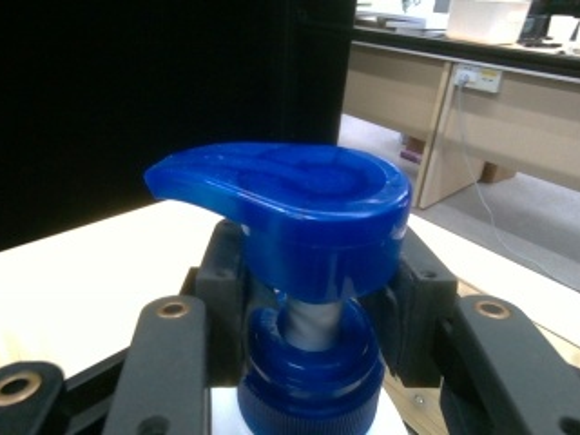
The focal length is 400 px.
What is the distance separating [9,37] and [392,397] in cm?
117.1

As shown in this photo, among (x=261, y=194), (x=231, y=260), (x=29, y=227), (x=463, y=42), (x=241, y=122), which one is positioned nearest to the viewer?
(x=261, y=194)

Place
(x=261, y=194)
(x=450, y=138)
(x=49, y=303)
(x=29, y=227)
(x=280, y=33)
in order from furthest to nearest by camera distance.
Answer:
(x=450, y=138), (x=280, y=33), (x=29, y=227), (x=49, y=303), (x=261, y=194)

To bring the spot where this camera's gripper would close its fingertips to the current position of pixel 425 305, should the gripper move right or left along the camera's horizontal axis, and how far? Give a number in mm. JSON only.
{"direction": "right", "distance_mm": 21}

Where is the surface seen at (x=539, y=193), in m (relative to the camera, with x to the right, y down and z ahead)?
(1.256, -0.124, 2.040)

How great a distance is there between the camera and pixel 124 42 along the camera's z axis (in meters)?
1.137

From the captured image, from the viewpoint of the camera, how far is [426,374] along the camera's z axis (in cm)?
7.9

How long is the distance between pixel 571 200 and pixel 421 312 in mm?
2353

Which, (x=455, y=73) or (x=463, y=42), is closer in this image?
(x=463, y=42)

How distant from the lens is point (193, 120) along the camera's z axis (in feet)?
4.542

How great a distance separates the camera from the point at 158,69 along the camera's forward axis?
4.045 feet

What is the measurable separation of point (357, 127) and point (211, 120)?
4.902 feet

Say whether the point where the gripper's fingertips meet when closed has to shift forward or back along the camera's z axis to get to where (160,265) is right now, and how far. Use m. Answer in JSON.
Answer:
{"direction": "forward", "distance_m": 0.356}

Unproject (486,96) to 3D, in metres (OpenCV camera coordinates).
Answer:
(0.719, -0.443, 1.473)

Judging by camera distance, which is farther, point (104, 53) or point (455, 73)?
point (455, 73)

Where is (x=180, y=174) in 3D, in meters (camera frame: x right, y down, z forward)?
(-0.018, -0.007, 0.063)

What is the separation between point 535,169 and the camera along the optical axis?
57.13 inches

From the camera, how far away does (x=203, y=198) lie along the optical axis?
2.39 inches

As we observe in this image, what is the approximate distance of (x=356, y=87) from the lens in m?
1.882

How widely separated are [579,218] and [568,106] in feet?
2.539

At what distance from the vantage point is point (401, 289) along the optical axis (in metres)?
0.077

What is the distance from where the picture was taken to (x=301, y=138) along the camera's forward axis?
1.571 metres

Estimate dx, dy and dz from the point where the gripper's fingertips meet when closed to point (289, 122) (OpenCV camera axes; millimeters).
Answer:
(-9, -379, 1429)

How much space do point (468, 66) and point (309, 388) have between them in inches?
64.89

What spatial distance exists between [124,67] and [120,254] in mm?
898

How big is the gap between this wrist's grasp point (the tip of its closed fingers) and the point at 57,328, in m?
0.367
